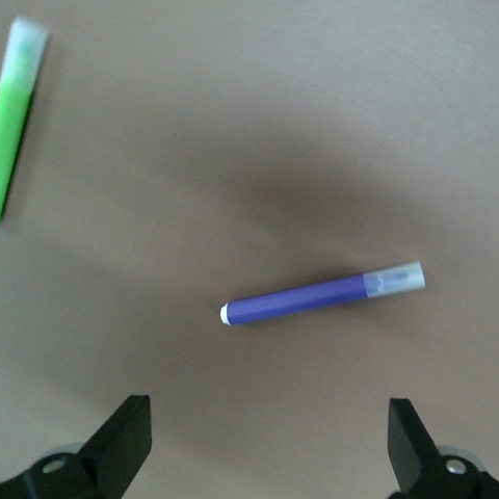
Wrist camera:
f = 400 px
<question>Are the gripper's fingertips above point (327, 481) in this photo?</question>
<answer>Yes.</answer>
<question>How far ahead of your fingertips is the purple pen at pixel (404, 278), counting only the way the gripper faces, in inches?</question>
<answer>3.4 in.</answer>
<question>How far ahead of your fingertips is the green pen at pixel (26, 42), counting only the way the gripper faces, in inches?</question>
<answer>2.9 in.</answer>
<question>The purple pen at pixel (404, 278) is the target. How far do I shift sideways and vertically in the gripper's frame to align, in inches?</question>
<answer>Right 3.0 in; up 1.6 in.</answer>
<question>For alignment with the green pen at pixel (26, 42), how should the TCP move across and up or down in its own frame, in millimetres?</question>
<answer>Left 140 mm; up 174 mm.</answer>
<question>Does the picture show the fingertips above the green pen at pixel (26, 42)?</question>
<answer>No.</answer>
